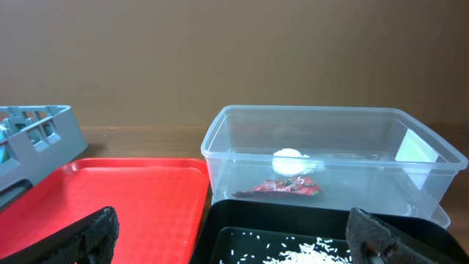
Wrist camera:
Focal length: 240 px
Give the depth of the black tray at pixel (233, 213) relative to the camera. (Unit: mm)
It's roughly 313 mm from the lens.
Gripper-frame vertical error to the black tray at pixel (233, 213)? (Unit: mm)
Move 157 mm down.
